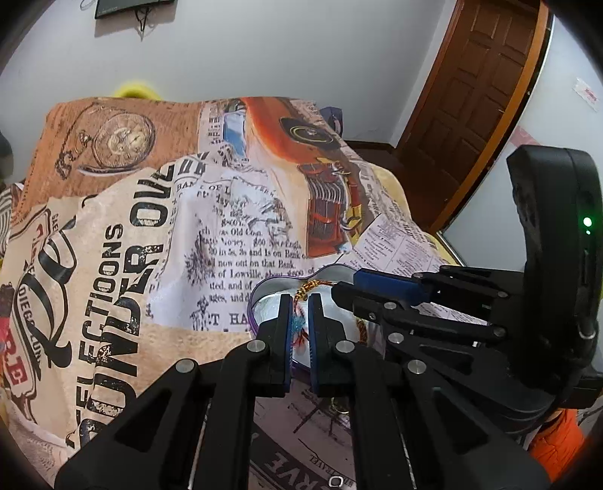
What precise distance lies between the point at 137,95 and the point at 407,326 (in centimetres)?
130.4

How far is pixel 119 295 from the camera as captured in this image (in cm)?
14.6

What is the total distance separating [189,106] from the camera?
0.538 metres

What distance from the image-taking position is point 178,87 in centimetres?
84.6

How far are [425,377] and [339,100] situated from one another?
1686mm

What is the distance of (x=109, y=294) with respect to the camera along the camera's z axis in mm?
141

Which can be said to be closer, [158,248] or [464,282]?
[464,282]

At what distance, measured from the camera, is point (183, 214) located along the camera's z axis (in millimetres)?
189

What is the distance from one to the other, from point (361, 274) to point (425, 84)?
6.805 feet

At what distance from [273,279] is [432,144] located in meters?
1.941

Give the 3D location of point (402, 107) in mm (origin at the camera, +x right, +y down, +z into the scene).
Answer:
(883, -1193, 1653)

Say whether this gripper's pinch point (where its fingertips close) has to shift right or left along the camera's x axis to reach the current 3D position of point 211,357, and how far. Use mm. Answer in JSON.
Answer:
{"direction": "left", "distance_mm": 67}

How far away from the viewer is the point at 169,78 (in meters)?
0.785

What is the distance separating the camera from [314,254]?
0.794 ft

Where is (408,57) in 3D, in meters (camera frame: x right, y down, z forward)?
(0.825, -1.449, 1.225)

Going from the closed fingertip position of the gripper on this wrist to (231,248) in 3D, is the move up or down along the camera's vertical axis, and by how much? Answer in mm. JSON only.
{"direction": "up", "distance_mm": 29}

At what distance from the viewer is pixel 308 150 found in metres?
0.472

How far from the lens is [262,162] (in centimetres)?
39.9

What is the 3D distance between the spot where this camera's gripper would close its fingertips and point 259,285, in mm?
50

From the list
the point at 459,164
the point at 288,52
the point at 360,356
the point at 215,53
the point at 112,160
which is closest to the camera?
the point at 360,356

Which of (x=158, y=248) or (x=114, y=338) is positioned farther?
(x=158, y=248)

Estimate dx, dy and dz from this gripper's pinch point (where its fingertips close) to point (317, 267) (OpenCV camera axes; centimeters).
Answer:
(1.6, -1.0, 9.8)

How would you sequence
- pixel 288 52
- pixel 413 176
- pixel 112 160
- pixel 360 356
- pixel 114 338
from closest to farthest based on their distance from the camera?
pixel 360 356
pixel 114 338
pixel 112 160
pixel 288 52
pixel 413 176

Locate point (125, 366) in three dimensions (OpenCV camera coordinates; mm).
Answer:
(-115, 80, 101)

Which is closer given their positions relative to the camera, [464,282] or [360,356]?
[360,356]

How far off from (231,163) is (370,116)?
1672 mm

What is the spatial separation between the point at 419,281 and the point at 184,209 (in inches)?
7.89
